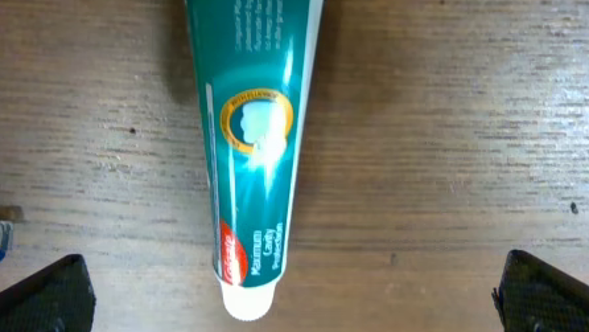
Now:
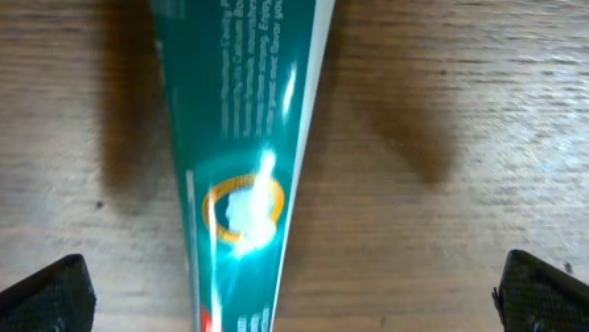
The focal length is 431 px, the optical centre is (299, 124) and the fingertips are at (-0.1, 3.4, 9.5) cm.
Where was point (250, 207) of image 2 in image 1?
[262, 119]
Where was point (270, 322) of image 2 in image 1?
[283, 238]
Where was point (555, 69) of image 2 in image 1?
out of view
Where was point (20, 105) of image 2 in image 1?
[64, 34]
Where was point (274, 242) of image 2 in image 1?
[284, 158]
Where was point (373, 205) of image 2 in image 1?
[379, 136]
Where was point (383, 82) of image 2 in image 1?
[385, 12]
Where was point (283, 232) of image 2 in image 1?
[294, 148]
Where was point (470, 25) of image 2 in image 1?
out of view
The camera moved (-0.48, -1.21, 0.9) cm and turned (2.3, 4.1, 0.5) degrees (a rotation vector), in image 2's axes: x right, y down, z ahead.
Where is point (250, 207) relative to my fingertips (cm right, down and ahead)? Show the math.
In image 1: (262, 119)
Lens distortion: small
Without the rotation = (262, 119) rotated by (-2.3, -4.1, -0.5) degrees = (231, 137)
Shift in y = 137 - 207 = -70 px
Pixels from centre = 137 - 124 = 13 px
Depth = (focal length * move down - pixels from centre * move ahead) / shift = (431 * (-1.21) - 13 * 0.9) / (-70) = (-521.51 - 11.7) / (-70) = -533.21 / (-70) = 7.6 cm
Right of the camera = (x - centre x) * depth / focal length = (250 - 299) * 7.6 / 431 = -0.9 cm
Down from the camera = (y - centre y) * depth / focal length = (207 - 124) * 7.6 / 431 = 1.5 cm
Offset = (right, down, depth) - fingertips = (-0.9, 1.5, 7.6) - (-0.1, 3.4, 9.5) = (-0.8, -1.9, -1.9) cm
Between the fingers? no
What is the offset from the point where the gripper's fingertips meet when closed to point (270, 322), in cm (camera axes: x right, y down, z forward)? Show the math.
In image 1: (283, 238)
Lens distortion: small
Without the rotation = (283, 238) rotated by (-2.3, -4.1, -0.5) degrees = (253, 258)
Shift in y = 258 - 322 = -64 px
Pixels from centre = 258 - 124 = 134 px
Depth = (focal length * move down - pixels from centre * move ahead) / shift = (431 * (-1.21) - 134 * 0.9) / (-64) = (-521.51 - 120.6) / (-64) = -642.11 / (-64) = 10.0 cm
Right of the camera = (x - centre x) * depth / focal length = (270 - 299) * 10.0 / 431 = -0.7 cm
Down from the camera = (y - centre y) * depth / focal length = (322 - 124) * 10.0 / 431 = 4.6 cm
Offset = (right, down, depth) - fingertips = (-0.7, 4.6, 10.0) - (-0.1, 3.4, 9.5) = (-0.6, 1.2, 0.5) cm
Between the fingers? maybe
